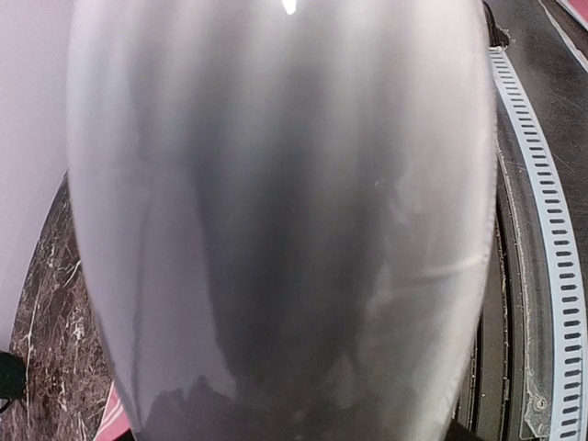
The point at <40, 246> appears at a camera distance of 0.485 m.
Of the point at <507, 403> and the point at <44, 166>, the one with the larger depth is the point at <44, 166>.
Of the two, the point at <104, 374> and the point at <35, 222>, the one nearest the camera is the point at <104, 374>.
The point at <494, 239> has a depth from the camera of 0.246 m.
